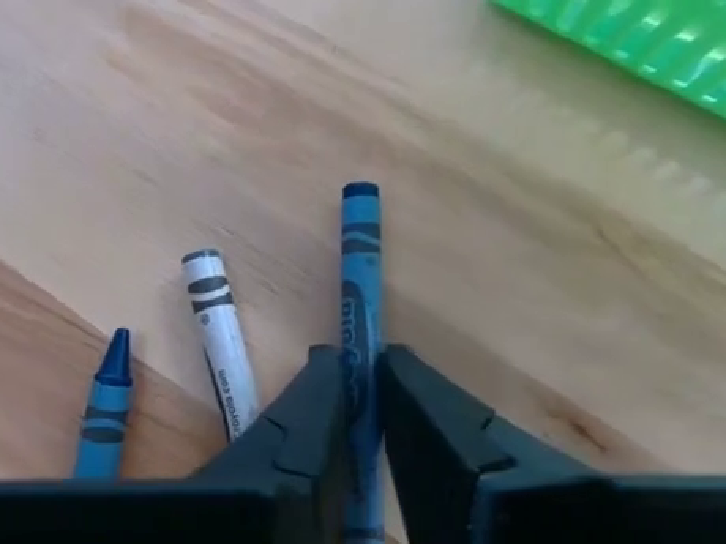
Which way should I push the blue wax crayon at (359, 300) to get it closer to the white crayon at (218, 342): right or left, from the camera's view?
Answer:
Left
Which direction, right or left as seen in the image, should the blue wax crayon at (359, 300) be nudged to get it farther from the white crayon at (218, 342)?
Answer:
Right
